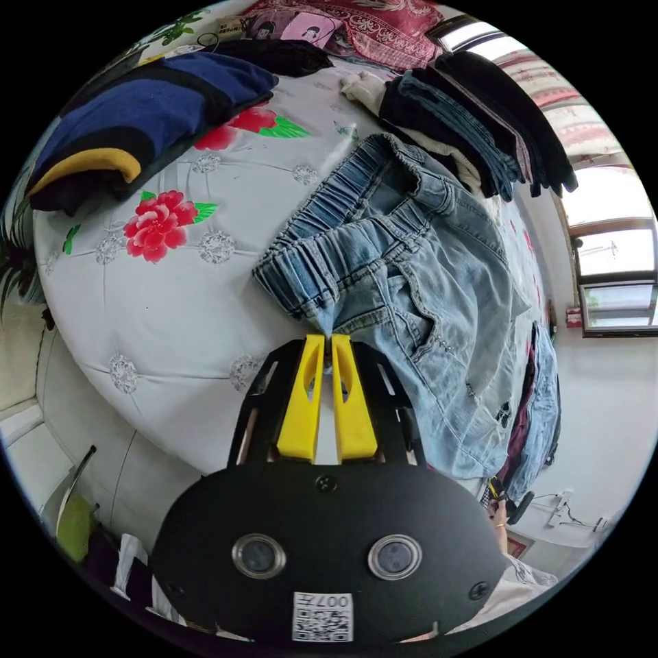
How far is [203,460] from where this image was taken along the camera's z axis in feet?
0.450

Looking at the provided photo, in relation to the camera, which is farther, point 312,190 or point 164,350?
point 312,190

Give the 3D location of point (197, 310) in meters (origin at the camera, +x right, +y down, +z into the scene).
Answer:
(-0.120, -0.021, 0.145)

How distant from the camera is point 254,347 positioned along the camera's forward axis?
16.8 centimetres

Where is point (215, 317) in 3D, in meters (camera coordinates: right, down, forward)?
(-0.105, -0.015, 0.152)

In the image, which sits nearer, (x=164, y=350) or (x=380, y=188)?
(x=164, y=350)

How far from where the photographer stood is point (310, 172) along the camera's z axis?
194 mm

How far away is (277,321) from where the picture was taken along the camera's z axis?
0.178 m

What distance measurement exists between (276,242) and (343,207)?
0.096 metres

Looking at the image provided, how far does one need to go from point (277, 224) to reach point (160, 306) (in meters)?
0.140

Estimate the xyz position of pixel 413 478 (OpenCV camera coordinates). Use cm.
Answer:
(2.5, 4.4, 4.6)

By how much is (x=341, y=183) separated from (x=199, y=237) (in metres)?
0.183

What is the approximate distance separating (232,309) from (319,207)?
0.490ft

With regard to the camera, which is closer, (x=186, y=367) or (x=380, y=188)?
(x=186, y=367)

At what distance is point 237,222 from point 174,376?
15.8 centimetres

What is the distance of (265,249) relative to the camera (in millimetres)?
174

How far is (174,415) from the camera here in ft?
0.424

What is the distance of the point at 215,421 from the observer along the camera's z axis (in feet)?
0.478

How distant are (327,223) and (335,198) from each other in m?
0.041

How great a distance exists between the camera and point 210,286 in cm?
15.1

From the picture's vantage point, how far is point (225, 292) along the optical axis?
157 mm
